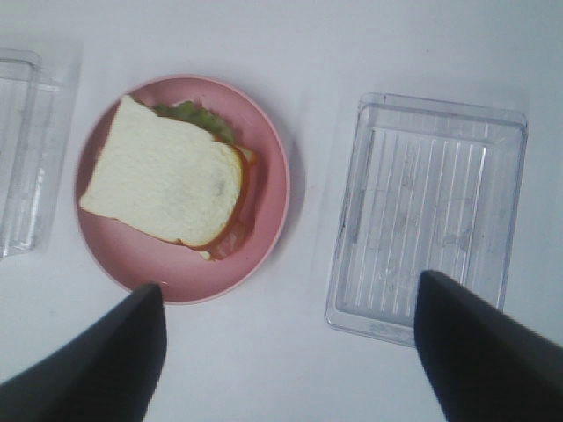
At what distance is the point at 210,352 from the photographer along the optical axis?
415 mm

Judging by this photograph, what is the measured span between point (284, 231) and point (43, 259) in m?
0.246

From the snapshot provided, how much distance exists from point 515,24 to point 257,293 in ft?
1.119

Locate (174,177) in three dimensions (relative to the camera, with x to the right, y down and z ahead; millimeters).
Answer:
(-91, -16, 375)

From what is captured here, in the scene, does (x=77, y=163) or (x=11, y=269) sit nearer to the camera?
(x=77, y=163)

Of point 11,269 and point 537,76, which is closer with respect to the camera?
point 537,76

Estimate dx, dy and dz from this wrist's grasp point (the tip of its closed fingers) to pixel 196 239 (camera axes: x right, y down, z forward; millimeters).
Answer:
(-71, 6, 249)

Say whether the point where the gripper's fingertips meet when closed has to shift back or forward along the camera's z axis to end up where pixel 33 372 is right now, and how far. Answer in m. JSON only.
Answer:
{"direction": "back", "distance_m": 0.043}

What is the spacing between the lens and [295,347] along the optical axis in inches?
15.95

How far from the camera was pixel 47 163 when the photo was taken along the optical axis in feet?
1.482

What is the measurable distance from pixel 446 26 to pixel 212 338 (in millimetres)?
363

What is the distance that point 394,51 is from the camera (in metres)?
0.414

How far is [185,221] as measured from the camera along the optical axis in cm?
37.1

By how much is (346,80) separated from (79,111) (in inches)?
10.64

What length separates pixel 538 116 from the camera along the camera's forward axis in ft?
1.293

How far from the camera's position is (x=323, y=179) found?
414 mm

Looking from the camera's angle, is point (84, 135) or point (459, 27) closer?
point (459, 27)

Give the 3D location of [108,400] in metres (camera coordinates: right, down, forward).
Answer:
(-0.033, 0.039, 0.085)

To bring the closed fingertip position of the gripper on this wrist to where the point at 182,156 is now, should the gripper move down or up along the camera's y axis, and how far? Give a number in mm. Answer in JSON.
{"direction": "up", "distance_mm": 64}

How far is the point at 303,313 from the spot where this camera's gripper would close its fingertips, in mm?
298

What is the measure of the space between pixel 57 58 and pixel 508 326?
1.613 ft

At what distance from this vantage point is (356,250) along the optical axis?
1.329ft

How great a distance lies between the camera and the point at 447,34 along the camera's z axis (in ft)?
1.341

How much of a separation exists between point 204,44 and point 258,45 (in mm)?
54

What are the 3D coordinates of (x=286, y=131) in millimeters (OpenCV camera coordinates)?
(5, -62, 422)
